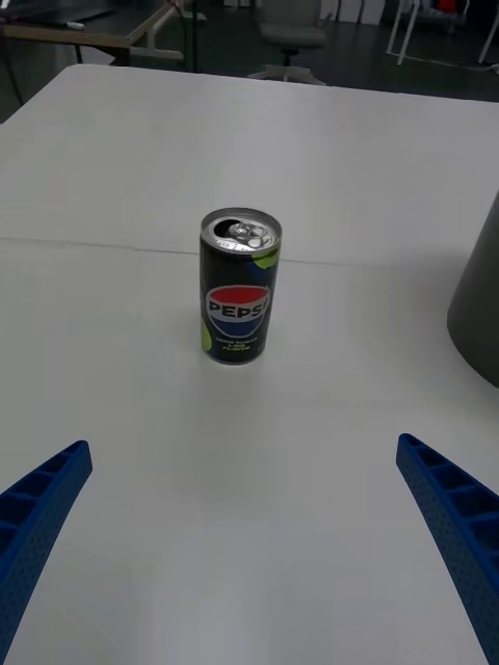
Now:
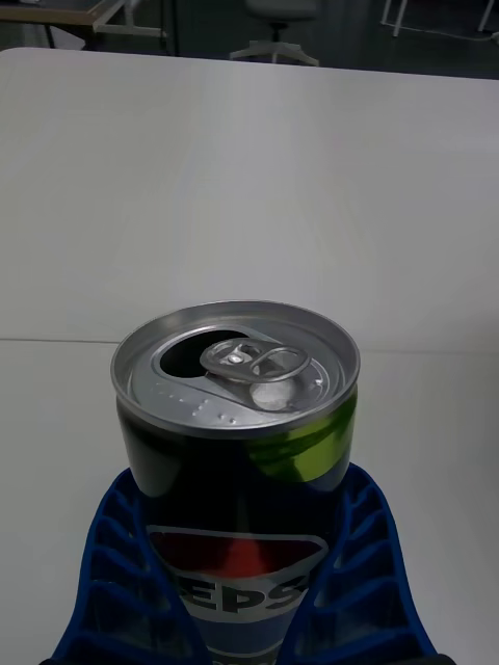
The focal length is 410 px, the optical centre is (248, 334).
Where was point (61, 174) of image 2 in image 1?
[128, 153]
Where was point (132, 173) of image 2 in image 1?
[179, 155]
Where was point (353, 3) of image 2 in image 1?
[361, 33]
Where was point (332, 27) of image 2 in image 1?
[340, 54]
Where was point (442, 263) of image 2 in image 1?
[405, 221]
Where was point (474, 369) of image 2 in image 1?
[418, 280]
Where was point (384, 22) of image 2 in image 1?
[389, 52]
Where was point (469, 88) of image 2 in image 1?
[445, 106]
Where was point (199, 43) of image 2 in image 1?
[215, 65]
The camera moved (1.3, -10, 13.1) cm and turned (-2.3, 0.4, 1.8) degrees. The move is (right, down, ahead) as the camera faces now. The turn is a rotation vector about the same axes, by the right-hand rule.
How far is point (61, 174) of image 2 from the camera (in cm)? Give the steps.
In image 1: (128, 153)
Lens distortion: small
With the camera's turn undone = (128, 153) rotated by (2.3, -0.4, -1.8) degrees = (117, 137)
Parallax in x = 117 - 61 = 56 px
Pixels from centre = 117 - 248 = -131 px
Depth = (focal length × move right - pixels from centre × move ahead) / parallax = (410 × 1.3 - (-131) × 13.1) / 56 = (533 - (-1716.1)) / 56 = 2249.1 / 56 = 40.2 cm
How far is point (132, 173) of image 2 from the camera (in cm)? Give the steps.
In image 1: (179, 155)
Lens distortion: small
With the camera's turn undone = (179, 155) rotated by (2.3, -0.4, -1.8) degrees = (169, 137)
Parallax in x = 169 - 132 = 37 px
Pixels from centre = 169 - 248 = -79 px
Depth = (focal length × move right - pixels from centre × move ahead) / parallax = (410 × 1.3 - (-79) × 13.1) / 37 = (533 - (-1034.9)) / 37 = 1567.9 / 37 = 42.4 cm
